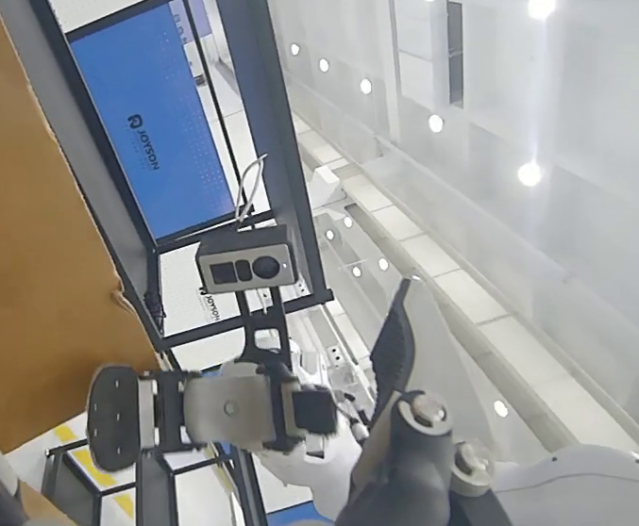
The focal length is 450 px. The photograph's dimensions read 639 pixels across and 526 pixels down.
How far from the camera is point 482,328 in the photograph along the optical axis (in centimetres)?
478.4

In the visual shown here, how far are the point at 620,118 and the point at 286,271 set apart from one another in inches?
140.34

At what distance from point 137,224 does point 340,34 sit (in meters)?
4.972

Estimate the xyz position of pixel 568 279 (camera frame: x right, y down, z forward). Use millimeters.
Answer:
(1880, 128, 4109)

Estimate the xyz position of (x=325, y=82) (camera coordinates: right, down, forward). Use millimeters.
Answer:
(71, -2142, 5583)

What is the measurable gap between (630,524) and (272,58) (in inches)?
25.52

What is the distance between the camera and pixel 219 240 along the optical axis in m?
0.307

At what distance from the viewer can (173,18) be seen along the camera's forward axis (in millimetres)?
2452

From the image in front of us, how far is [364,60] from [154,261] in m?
4.656

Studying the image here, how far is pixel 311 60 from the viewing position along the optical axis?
18.134 feet

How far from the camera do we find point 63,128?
66.0cm

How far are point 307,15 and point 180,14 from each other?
320.6 cm

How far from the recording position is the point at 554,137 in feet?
12.265

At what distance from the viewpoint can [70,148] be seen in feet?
2.190

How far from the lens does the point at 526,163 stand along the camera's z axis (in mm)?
4035

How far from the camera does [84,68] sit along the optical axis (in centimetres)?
239.4

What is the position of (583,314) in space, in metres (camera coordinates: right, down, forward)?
(1.979, 0.395, 4.089)
